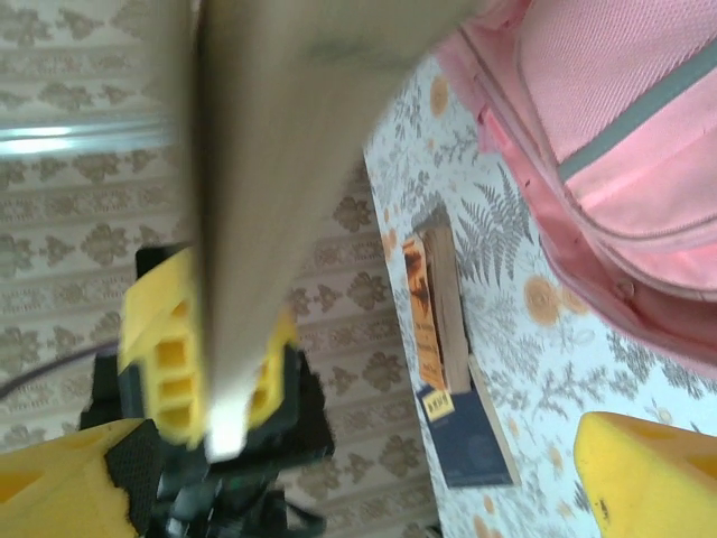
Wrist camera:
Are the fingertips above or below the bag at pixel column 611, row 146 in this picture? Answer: Below
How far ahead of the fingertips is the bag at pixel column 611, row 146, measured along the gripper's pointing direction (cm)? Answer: Approximately 12.5 cm
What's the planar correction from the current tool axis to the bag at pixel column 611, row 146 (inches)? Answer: Right 4.3 in and up 1.6 in
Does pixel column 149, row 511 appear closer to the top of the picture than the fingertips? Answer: No
